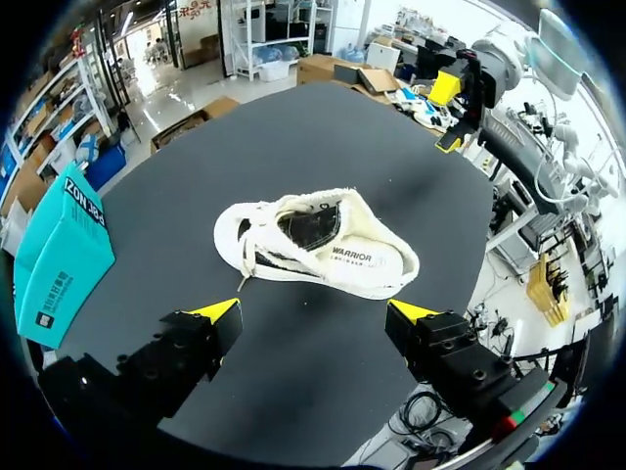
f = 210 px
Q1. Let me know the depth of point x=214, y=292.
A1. 24.0cm.

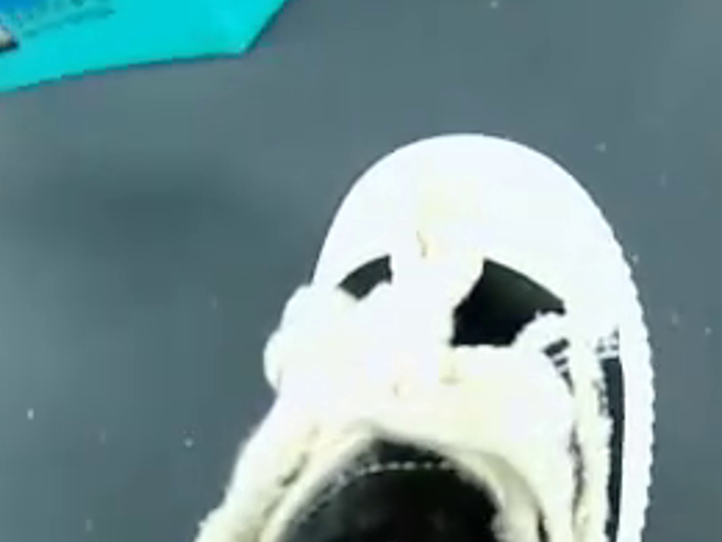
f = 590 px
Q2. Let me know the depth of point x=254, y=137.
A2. 32.6cm.

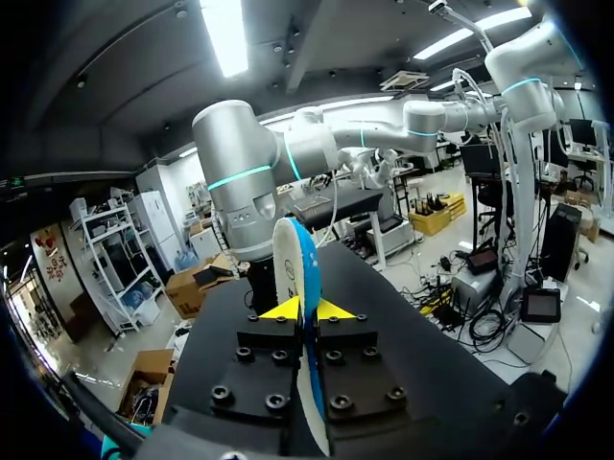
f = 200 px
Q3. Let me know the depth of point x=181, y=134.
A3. 383.2cm.

